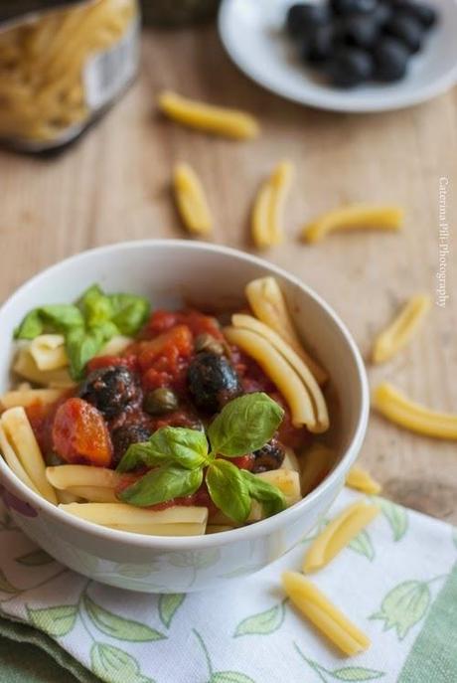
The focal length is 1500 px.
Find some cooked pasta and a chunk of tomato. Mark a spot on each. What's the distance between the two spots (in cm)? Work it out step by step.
Cooked pasta: at (292, 362), depth ≈ 50.9 cm
Chunk of tomato: at (81, 433), depth ≈ 47.4 cm
Gap across the image ≈ 7.2 cm
Depth gap = 50.9 − 47.4 = 3.5 cm
Straight-line distance = √(gap across the image² + depth gap²) = √(7.2² + 3.5²) = 8.0 cm
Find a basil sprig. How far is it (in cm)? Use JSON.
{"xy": [203, 454], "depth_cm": 46.0}
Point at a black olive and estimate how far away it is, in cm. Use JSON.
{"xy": [110, 390], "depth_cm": 48.5}
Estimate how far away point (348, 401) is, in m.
0.504
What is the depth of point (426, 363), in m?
0.589
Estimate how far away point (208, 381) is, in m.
0.484
